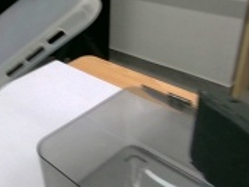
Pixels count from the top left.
Work out how far the case at (18, 52) is from the camera's viewpoint. A rough figure will do. Write numbers in words. six inches
Work out how far the spot at (84, 128) is from the camera's viewpoint. A rough figure will do. Write numbers in words. fifteen inches
Work out how far the box at (126, 183) is from the camera's viewpoint. A rough figure will do. Write numbers in words. sixteen inches
Work out how far the spot at (58, 125) is from the camera's viewpoint. A rough figure will do. Write numbers in words. twenty inches
Work out how far the spot at (75, 180) is from the camera's viewpoint. A rough figure will do. Write numbers in words. sixteen inches
